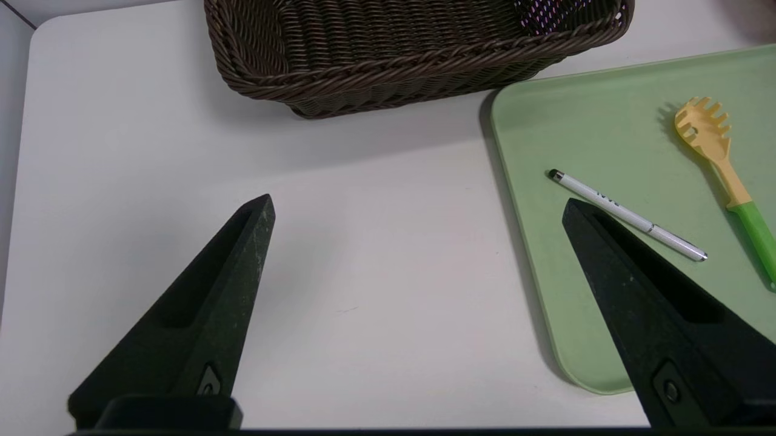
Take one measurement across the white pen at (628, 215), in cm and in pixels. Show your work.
Actual size ≈ 14.2 cm
Edges: (548, 171), (705, 259)
Size in pixels = √((705 - 548)² + (259 - 171)²) = 180 px
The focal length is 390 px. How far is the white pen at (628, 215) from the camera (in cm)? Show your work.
Depth = focal length × actual size / size in pixels = 390 × 14.2 / 180 = 30.8 cm
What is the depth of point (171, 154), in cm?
35.2
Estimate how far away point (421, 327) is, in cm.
30.6
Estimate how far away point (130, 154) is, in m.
0.353
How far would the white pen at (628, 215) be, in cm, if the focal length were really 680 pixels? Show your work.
Depth = focal length × actual size / size in pixels = 680 × 14.2 / 180 = 53.6 cm
